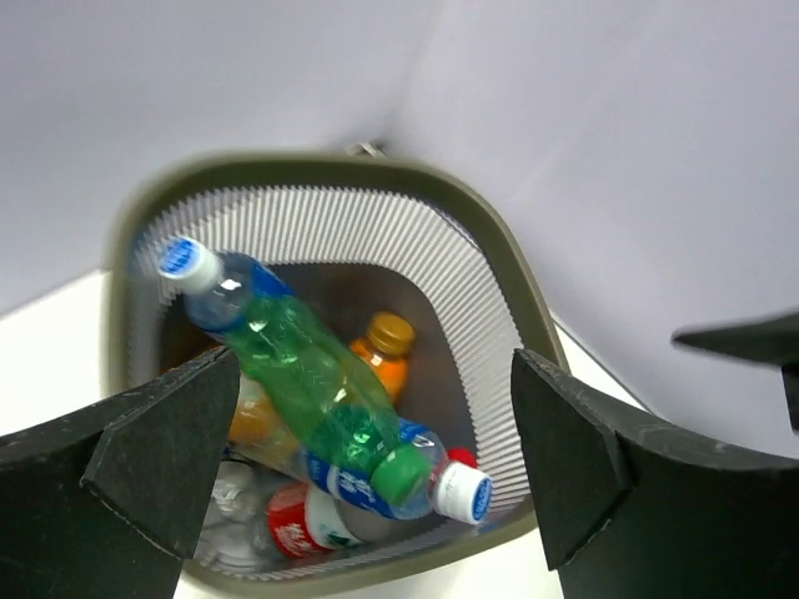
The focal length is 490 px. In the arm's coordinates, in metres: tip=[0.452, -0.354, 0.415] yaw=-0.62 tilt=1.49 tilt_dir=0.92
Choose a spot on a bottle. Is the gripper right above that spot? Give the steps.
Bottle: pixel (326, 393)
Where the gripper would land: (253, 540)
Offset right in the picture ≈ 0.016 m
Offset up in the picture ≈ 0.057 m
Picture right, in the arm's axes = (cos(yaw), sin(yaw)) = (cos(-0.62), sin(-0.62)) = (0.814, -0.581)
Picture up, in the arm's axes = (-sin(yaw), cos(yaw)) = (0.581, 0.814)
Move = offset right × picture right + offset up × picture up = 0.016 × (0.814, -0.581) + 0.057 × (0.581, 0.814) = (0.046, 0.037) m
New position = tip + move = (0.452, -0.354) + (0.046, 0.037) = (0.498, -0.317) m
Distance to move = √(0.046² + 0.037²) = 0.059 m
Lined up (within 0.02 m)? 0.059 ≥ 0.02, so no
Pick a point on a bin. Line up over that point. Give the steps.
Bin: pixel (367, 233)
Where the gripper would land: (253, 540)
Offset right in the picture ≈ 0.037 m
Offset up in the picture ≈ 0.193 m
Picture right, in the arm's axes = (cos(yaw), sin(yaw)) = (cos(-0.62), sin(-0.62)) = (0.814, -0.581)
Picture up, in the arm's axes = (-sin(yaw), cos(yaw)) = (0.581, 0.814)
Move = offset right × picture right + offset up × picture up = 0.037 × (0.814, -0.581) + 0.193 × (0.581, 0.814) = (0.142, 0.136) m
New position = tip + move = (0.452, -0.354) + (0.142, 0.136) = (0.594, -0.218) m
Distance to move = √(0.142² + 0.136²) = 0.197 m
Already lined up (within 0.02 m)? 0.197 ≥ 0.02, so no
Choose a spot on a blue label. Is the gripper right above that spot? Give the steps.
Blue label: pixel (179, 256)
Where the gripper would land: (253, 540)
Offset right in the picture ≈ -0.087 m
Offset up in the picture ≈ 0.121 m
Picture right, in the arm's axes = (cos(yaw), sin(yaw)) = (cos(-0.62), sin(-0.62)) = (0.814, -0.581)
Picture up, in the arm's axes = (-sin(yaw), cos(yaw)) = (0.581, 0.814)
Move = offset right × picture right + offset up × picture up = -0.087 × (0.814, -0.581) + 0.121 × (0.581, 0.814) = (-0.001, 0.149) m
New position = tip + move = (0.452, -0.354) + (-0.001, 0.149) = (0.451, -0.205) m
Distance to move = √((-0.001)² + 0.149²) = 0.149 m
Lined up (within 0.02 m)? 0.149 ≥ 0.02, so no
